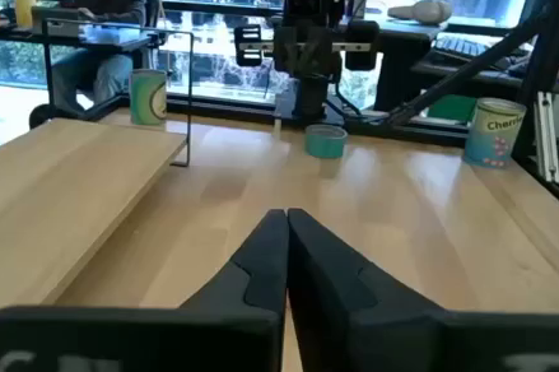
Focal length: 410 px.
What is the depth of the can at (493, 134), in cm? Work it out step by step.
Actual size ~ 10.4 cm
Edges: (485, 166), (503, 99)
Apparent size = sqrt((503 - 485)**2 + (166 - 99)**2) = 69 px
Depth = focal length * actual size / apparent size = 410 * 10.4 / 69 = 61.8 cm
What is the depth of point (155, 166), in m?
0.465
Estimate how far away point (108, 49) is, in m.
2.014
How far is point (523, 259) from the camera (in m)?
0.424
